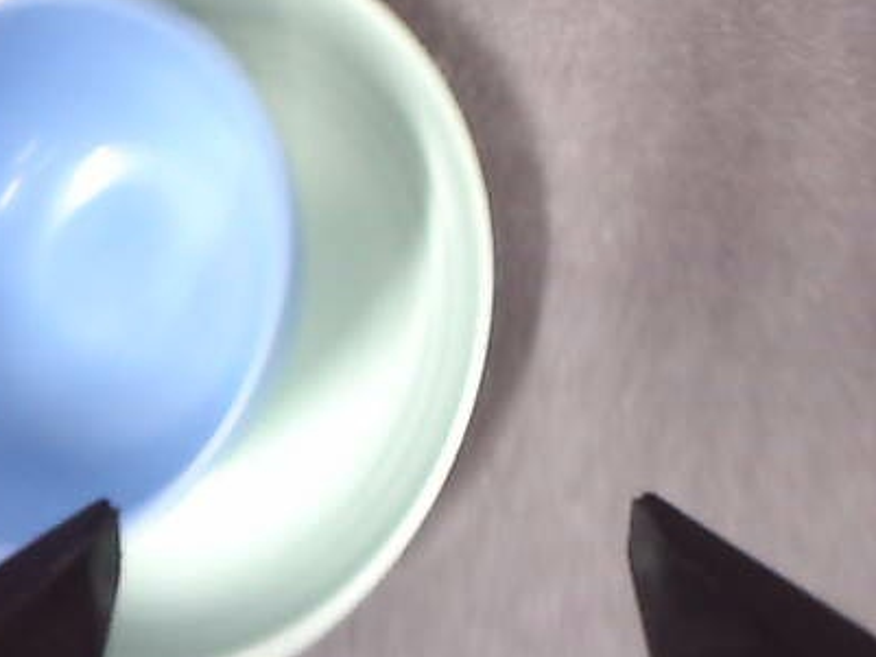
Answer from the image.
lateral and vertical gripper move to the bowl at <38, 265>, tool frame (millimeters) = 103 left; 29 down
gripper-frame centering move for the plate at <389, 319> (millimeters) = 4 right; 31 down
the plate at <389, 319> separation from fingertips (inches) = 5.7
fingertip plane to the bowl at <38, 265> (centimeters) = 18.2
